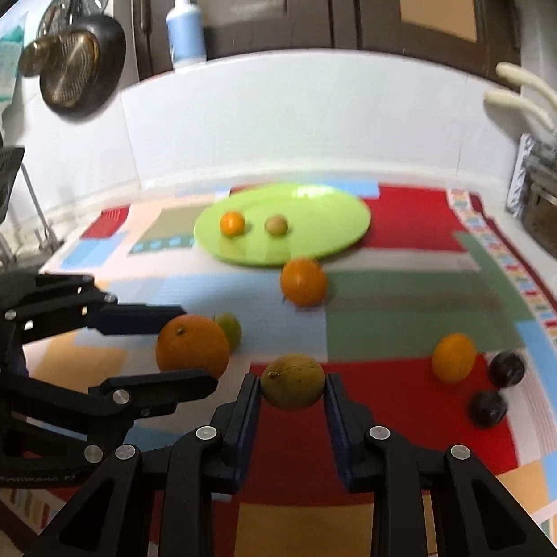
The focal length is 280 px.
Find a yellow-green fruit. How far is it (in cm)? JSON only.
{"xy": [293, 381], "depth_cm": 10.5}
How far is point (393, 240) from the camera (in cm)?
30.3
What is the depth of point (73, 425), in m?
0.068
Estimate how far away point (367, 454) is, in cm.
7.0
